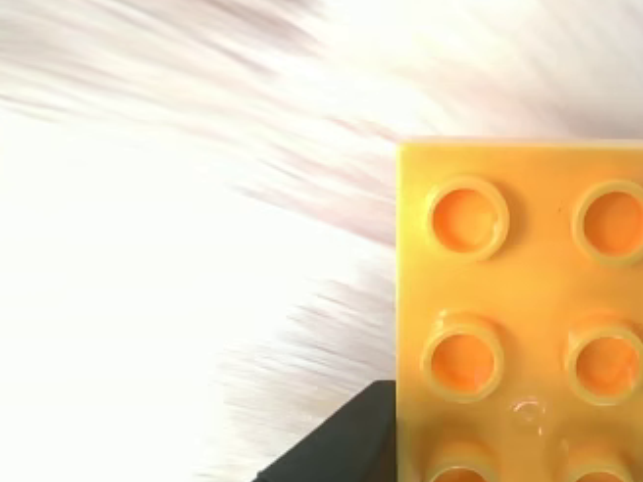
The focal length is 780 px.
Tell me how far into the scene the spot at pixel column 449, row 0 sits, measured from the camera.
I'd estimate 7.5 in.
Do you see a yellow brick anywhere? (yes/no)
Yes.
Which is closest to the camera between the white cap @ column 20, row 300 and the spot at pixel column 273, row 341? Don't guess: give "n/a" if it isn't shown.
n/a
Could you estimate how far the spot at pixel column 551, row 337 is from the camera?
It's roughly 3.5 in from the lens.
